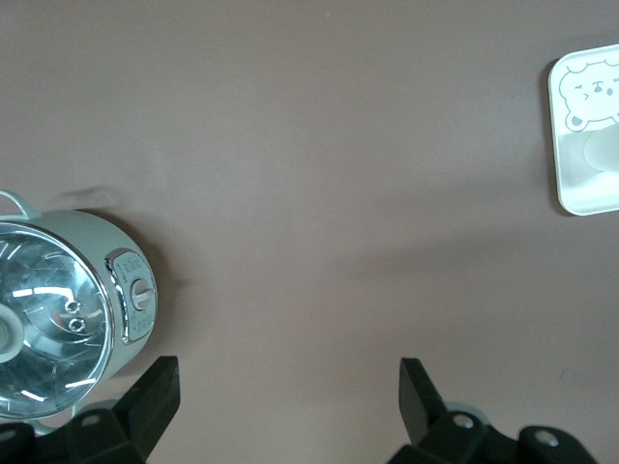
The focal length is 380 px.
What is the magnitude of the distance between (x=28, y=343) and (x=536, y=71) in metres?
0.785

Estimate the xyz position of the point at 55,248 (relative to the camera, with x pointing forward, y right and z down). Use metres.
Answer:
(0.494, -0.341, 0.017)

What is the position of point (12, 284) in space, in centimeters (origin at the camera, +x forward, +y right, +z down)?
(50.3, -40.7, 6.6)

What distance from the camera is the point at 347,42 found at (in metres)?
0.513

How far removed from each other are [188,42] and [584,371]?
0.757 m

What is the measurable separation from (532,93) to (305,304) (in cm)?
43.8

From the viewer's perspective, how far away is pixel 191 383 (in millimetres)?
584

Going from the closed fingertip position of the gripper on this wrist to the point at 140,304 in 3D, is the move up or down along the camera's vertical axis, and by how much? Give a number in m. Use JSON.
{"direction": "down", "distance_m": 0.026}

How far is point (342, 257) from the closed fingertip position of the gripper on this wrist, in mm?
392

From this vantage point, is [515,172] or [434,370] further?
[434,370]

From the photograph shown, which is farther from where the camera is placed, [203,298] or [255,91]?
[203,298]

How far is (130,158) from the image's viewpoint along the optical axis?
1.775ft

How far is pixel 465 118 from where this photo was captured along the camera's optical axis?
20.55 inches

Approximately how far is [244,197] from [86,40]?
31.0 cm

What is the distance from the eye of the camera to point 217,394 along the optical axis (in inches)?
23.02

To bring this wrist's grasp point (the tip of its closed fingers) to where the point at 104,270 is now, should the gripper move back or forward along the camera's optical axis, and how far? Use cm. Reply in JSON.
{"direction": "forward", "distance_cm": 28.1}

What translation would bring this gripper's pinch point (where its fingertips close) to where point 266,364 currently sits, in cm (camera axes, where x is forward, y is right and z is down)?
(41.2, -6.1, 13.6)

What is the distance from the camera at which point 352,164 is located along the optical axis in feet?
1.753

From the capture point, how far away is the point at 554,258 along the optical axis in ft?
1.783

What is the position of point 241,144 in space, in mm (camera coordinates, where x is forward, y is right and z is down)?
(535, -102, -131)

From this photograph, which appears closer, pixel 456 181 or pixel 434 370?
pixel 456 181

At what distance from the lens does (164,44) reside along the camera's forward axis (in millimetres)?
520

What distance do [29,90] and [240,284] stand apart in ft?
1.346

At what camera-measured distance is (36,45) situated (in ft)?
1.719

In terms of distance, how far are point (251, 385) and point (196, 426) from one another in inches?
4.55
